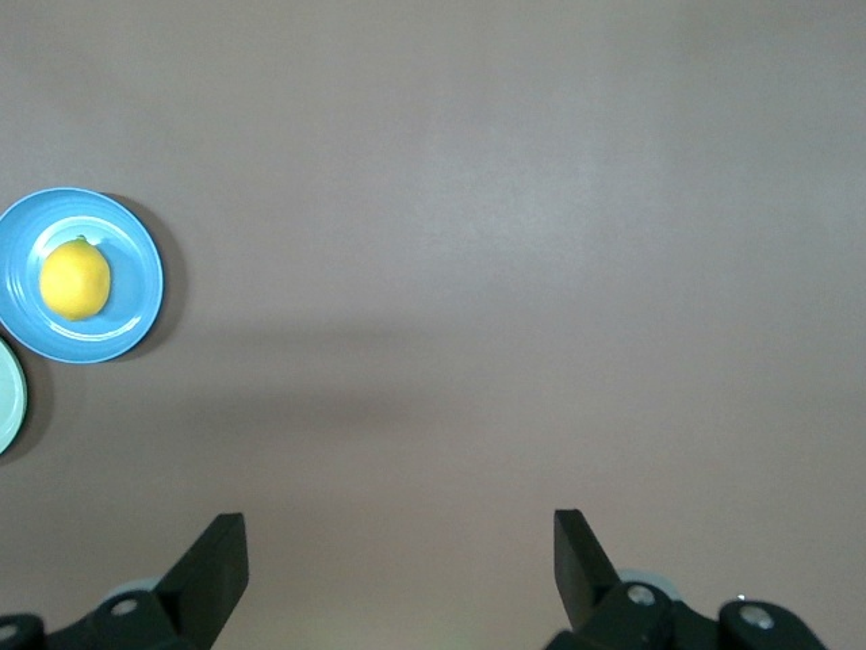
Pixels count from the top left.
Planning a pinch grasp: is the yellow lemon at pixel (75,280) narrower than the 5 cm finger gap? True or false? false
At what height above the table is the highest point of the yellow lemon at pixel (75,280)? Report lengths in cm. 6.6
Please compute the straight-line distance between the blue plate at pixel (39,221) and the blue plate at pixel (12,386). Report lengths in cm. 19.5
